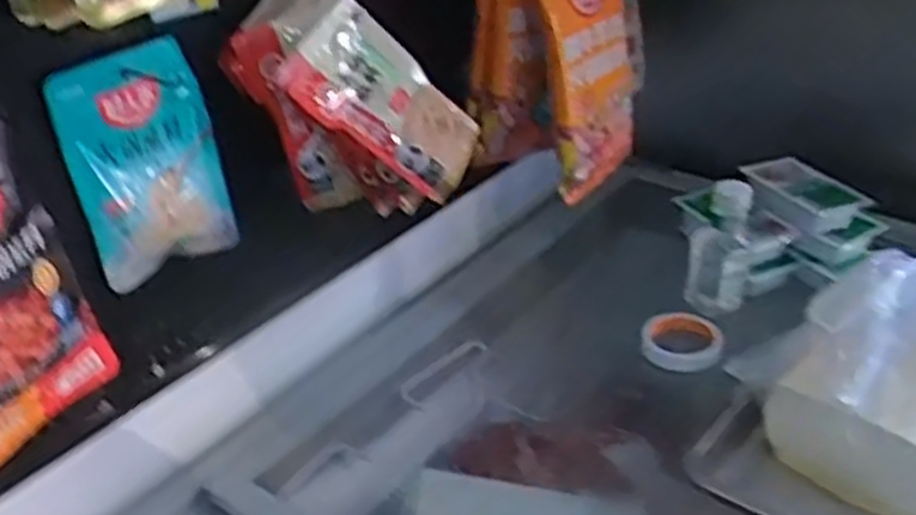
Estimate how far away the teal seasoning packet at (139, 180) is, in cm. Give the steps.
Edges: (115, 51), (186, 257)
True size ≈ 18.0 cm
Apparent size = √((186 - 115)² + (257 - 51)²) = 218 px
Focal length ≈ 870 px
Distance = focal length × true size / apparent size = 870 × 18.0 / 218 = 71.8 cm
